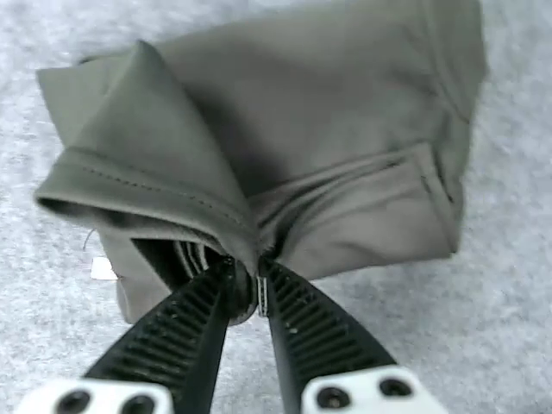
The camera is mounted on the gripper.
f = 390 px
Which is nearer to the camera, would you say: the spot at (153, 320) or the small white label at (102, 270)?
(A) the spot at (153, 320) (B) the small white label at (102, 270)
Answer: A
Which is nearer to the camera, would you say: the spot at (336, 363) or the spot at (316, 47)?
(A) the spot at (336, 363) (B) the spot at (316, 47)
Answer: A
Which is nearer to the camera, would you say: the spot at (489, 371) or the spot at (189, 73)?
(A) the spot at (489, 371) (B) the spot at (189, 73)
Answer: B
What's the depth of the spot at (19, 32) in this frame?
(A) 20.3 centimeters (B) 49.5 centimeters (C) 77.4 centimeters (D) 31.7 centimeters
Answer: A
